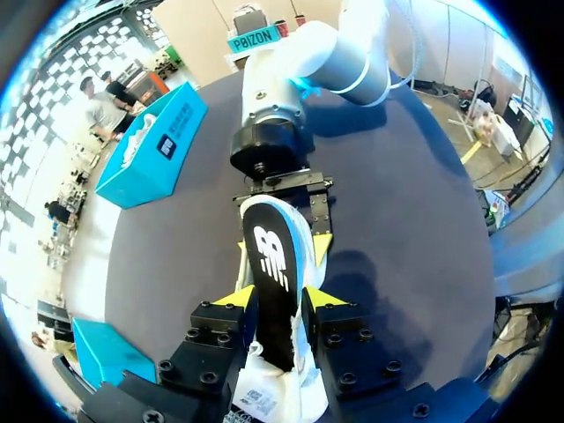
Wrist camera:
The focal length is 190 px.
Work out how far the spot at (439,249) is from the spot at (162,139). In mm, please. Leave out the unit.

594

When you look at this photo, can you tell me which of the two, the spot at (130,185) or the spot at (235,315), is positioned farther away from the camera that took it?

spot at (130,185)

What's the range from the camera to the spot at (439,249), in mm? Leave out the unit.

190

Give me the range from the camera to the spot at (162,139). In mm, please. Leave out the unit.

364

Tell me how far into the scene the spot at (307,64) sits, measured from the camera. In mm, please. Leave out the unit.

185

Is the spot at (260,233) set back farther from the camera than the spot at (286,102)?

No.

